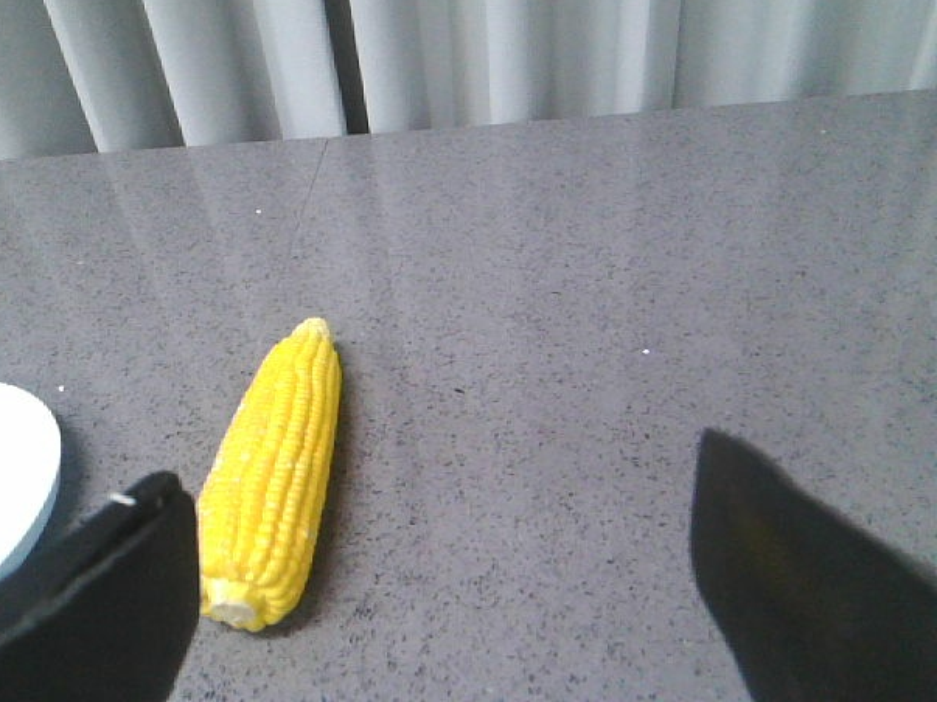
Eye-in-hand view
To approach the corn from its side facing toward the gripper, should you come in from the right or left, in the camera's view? right
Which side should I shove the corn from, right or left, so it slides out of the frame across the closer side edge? right
